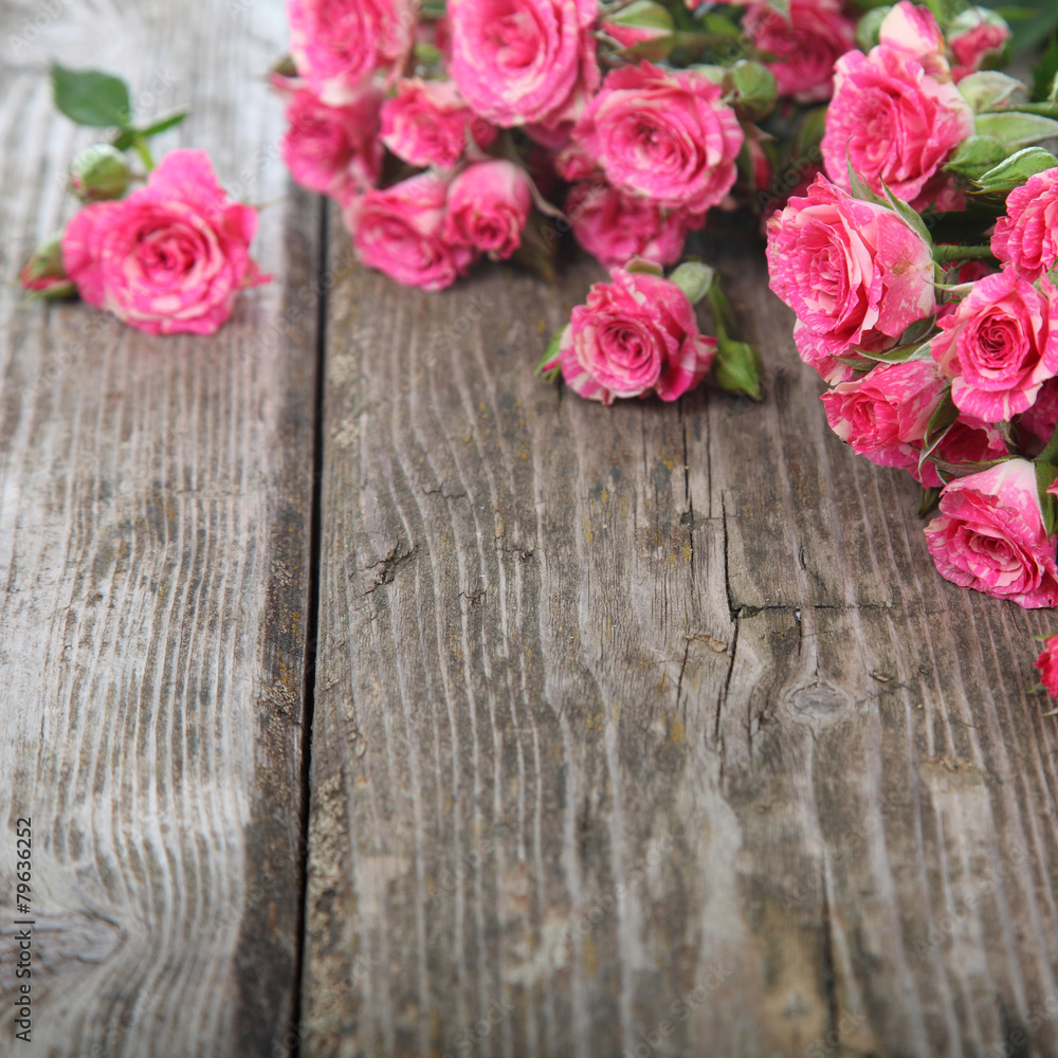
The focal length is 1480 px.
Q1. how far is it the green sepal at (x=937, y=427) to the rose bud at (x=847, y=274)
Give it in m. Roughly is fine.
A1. 0.04 metres

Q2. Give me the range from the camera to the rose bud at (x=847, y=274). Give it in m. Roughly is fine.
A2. 0.31 metres

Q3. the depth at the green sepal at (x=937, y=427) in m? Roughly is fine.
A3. 0.32 metres

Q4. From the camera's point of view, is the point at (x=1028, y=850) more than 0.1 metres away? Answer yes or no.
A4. yes

